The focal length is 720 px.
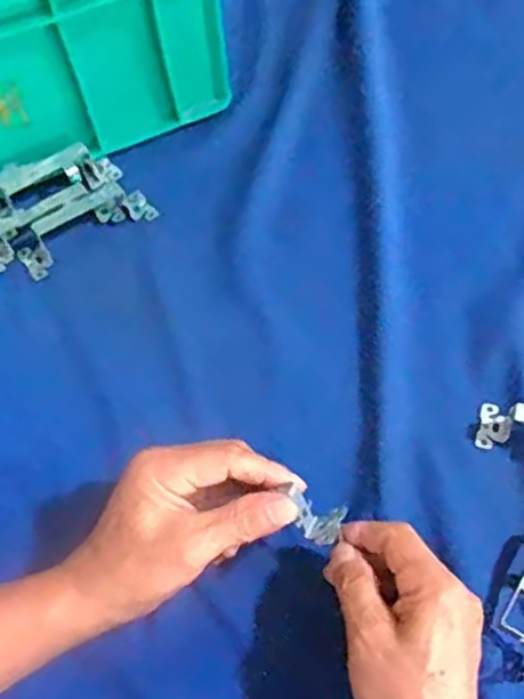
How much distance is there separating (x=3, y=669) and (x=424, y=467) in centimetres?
27.2

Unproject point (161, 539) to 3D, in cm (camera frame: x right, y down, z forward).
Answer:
(-5.2, 9.9, 36.7)

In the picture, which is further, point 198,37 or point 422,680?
point 198,37

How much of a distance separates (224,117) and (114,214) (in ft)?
0.42

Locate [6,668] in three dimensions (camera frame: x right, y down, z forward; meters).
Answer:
(-0.133, 0.167, 0.366)

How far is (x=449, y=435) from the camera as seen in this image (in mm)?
467

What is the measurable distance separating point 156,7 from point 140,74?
0.05 m

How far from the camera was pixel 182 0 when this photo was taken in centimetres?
55.3

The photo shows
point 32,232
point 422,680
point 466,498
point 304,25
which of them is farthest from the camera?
point 304,25

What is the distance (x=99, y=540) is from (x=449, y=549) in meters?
0.21

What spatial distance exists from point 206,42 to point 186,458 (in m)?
0.36

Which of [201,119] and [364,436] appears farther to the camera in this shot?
[201,119]

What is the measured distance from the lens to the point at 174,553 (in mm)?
369

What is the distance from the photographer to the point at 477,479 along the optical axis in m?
0.45

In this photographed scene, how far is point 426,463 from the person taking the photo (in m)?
0.46

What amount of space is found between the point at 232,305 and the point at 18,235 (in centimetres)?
16.9

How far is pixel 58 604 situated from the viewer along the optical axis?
366mm

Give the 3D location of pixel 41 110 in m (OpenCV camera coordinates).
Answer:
(-0.158, -0.170, 0.568)

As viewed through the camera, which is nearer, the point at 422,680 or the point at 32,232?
the point at 422,680

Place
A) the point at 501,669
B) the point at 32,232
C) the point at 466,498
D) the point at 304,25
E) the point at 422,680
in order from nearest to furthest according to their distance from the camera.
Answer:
the point at 422,680 → the point at 501,669 → the point at 466,498 → the point at 32,232 → the point at 304,25

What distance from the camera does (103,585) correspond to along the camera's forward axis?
36.5cm

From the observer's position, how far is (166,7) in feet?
1.80

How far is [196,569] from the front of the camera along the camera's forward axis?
1.218 ft
